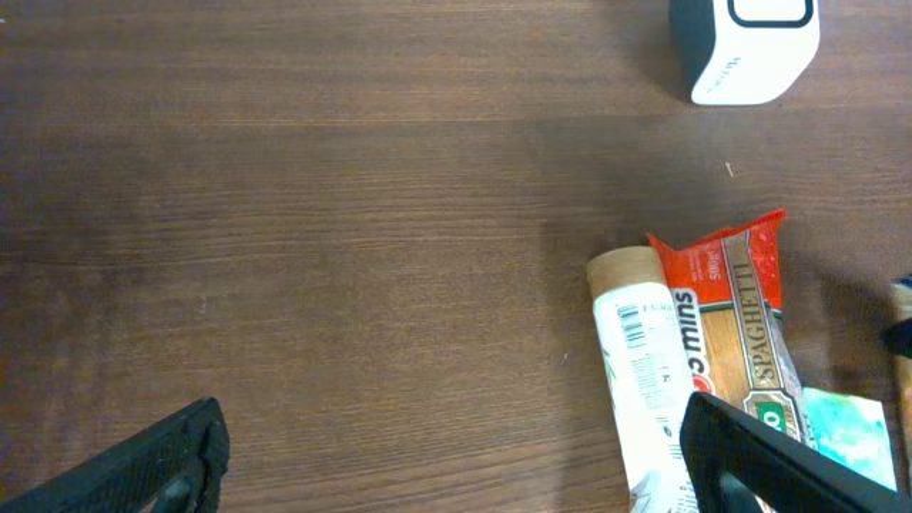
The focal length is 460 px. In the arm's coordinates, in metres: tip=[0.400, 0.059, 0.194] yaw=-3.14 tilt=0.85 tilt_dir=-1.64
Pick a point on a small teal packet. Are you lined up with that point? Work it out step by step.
Small teal packet: at (844, 415)
Where the gripper would land if lowered straight down: (427, 438)
Error right in the image ≈ 0.259 m
Error up in the image ≈ 0.015 m
Image right, in the arm's axes = (cos(yaw), sin(yaw)) = (cos(-3.14), sin(-3.14)) = (-1.000, -0.002)
Image up, in the arm's axes = (-sin(yaw), cos(yaw)) = (0.002, -1.000)
Move = error right · image right + error up · image up = 0.259 · (-1.000, -0.002) + 0.015 · (0.002, -1.000) = (-0.259, -0.016) m
Goal = tip + move = (0.400, 0.059) + (-0.259, -0.016) = (0.141, 0.043) m
Length of the move = √((-0.259)² + (-0.016)²) = 0.259 m
Lined up (within 0.02 m)? 0.259 ≥ 0.02, so no
